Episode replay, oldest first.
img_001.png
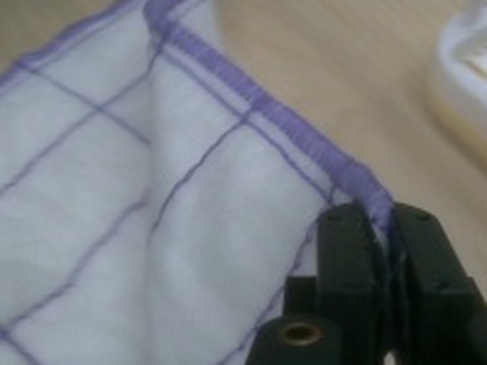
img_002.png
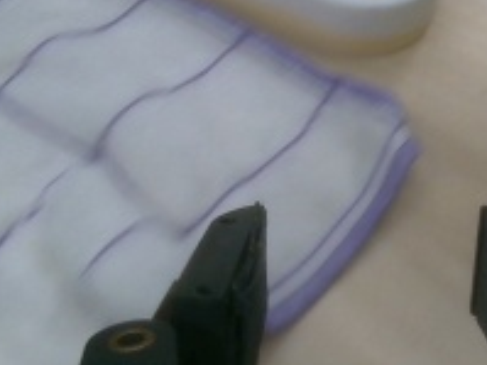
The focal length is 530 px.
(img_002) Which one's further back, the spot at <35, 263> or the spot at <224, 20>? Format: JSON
{"estimate": "spot at <224, 20>"}

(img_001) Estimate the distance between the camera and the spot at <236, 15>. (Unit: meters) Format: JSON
{"estimate_m": 0.266}

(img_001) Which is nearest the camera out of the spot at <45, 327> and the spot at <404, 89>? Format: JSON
{"estimate": "spot at <45, 327>"}

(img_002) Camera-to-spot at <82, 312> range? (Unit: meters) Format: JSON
{"estimate_m": 0.166}

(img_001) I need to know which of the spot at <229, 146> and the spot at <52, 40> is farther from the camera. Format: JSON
{"estimate": "spot at <52, 40>"}

